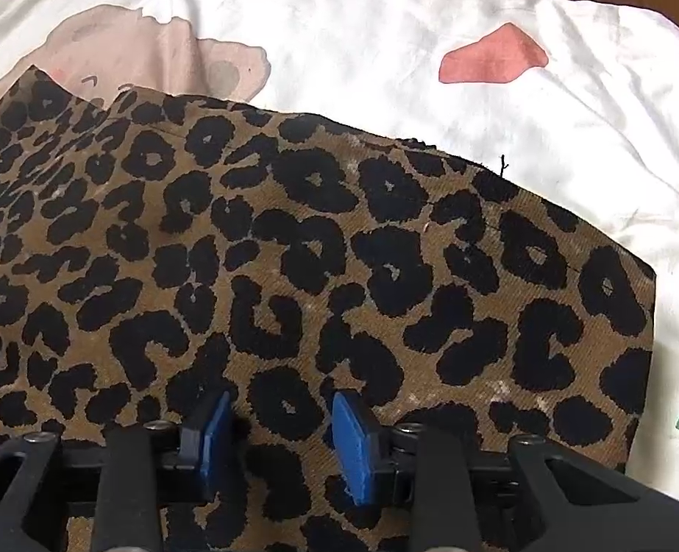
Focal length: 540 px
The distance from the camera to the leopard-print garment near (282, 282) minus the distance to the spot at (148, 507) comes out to eleven centimetres.
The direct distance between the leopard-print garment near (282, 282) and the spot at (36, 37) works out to thirty-four centimetres.
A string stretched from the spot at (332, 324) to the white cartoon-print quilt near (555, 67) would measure twenty-two centimetres.
